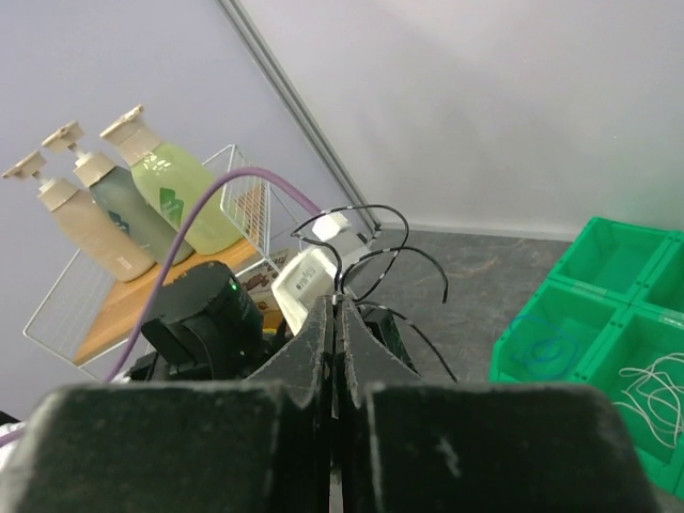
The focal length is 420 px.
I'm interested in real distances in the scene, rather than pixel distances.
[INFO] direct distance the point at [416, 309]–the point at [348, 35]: 21.1 inches.
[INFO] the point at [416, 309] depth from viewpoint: 33.6 inches.
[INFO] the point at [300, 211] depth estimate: 39.5 inches.
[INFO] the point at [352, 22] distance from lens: 28.5 inches.
